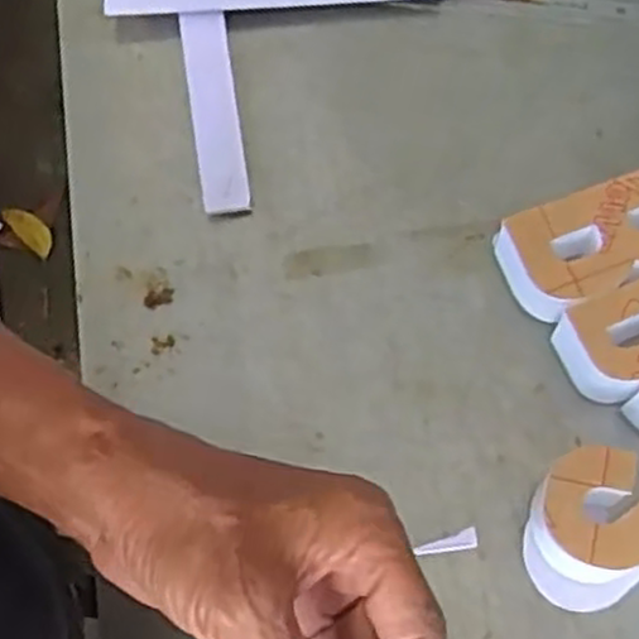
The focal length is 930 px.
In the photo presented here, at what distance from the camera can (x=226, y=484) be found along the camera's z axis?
0.960 ft

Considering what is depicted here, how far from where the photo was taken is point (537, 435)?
1.716 feet

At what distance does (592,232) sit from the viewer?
0.518 meters

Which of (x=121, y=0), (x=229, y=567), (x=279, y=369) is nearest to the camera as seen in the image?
(x=229, y=567)

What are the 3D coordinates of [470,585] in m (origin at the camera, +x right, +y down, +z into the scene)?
(0.081, 0.143, 0.494)

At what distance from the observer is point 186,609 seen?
279 mm

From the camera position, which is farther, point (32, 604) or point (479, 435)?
point (479, 435)

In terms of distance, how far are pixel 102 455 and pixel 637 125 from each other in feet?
1.434

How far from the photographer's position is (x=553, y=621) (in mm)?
484

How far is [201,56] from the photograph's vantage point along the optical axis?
24.17 inches

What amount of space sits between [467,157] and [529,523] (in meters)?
0.235

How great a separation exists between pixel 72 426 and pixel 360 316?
0.271 metres

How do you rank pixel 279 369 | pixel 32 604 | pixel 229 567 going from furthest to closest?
1. pixel 279 369
2. pixel 32 604
3. pixel 229 567

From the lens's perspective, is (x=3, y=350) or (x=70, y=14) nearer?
(x=3, y=350)

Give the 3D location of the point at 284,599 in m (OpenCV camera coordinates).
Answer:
(-0.011, 0.085, 0.281)

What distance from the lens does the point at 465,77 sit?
2.006ft

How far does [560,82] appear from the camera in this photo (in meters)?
0.609

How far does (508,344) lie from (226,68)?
25.1 centimetres

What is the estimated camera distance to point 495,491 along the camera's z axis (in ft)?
1.679

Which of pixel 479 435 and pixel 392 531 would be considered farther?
pixel 479 435

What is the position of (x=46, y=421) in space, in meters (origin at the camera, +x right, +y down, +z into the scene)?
(-0.087, 0.033, 0.303)

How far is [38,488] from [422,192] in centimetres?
34.0

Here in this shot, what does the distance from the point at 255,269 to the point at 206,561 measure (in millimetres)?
302
